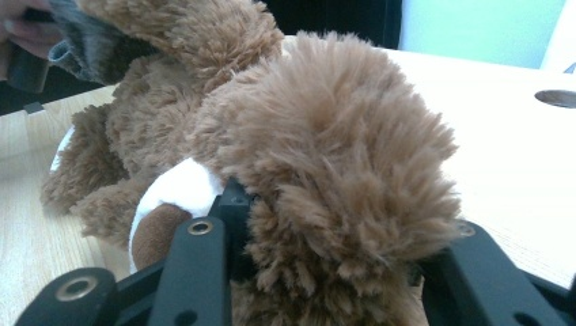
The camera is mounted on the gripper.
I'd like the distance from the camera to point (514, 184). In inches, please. Around 8.3 in.
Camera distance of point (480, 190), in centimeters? Around 20.8 cm.
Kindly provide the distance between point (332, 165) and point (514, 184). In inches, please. Around 8.1 in.
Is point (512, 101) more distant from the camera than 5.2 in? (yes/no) Yes.
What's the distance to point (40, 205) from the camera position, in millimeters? Around 243 mm.
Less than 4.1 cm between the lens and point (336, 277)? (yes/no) No.
